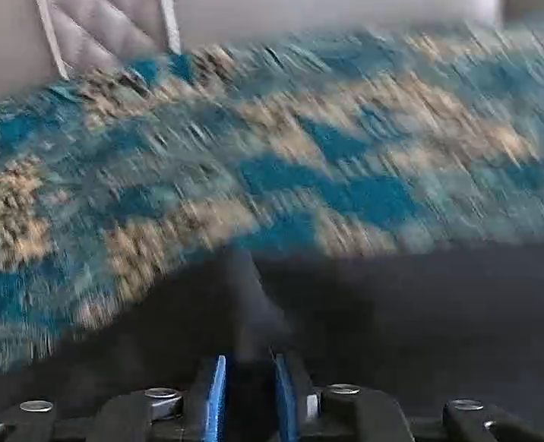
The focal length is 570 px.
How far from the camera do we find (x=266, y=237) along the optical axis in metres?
0.228

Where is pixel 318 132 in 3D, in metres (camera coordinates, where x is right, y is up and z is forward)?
(0.024, 0.045, 0.285)

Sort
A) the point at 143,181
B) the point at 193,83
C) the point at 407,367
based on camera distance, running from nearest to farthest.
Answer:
the point at 407,367 < the point at 143,181 < the point at 193,83

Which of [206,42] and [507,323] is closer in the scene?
[507,323]

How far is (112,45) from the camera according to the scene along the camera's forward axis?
1.216 feet

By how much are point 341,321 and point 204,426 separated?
0.079m

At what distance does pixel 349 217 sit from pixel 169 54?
0.218m

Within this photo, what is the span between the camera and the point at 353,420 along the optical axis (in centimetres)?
9.6

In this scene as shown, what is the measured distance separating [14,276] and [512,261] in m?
0.201

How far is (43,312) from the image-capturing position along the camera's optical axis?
213 millimetres

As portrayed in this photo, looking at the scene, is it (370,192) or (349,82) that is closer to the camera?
(370,192)

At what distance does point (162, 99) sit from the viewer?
14.03 inches

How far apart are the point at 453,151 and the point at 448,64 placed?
0.116m

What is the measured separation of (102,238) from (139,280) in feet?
0.115

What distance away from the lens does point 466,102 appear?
0.296 metres

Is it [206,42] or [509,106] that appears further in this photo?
[206,42]

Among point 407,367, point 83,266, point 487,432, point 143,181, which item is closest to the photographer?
point 487,432

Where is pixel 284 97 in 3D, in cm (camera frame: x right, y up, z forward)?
(0.8, 7.2, 32.6)

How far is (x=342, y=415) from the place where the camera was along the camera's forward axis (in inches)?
3.96

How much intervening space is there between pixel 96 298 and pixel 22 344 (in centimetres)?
3.5

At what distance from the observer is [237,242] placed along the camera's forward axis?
8.97 inches

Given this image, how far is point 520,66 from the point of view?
0.333 meters

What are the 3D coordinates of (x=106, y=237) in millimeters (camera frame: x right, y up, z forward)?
(-73, -7, 243)
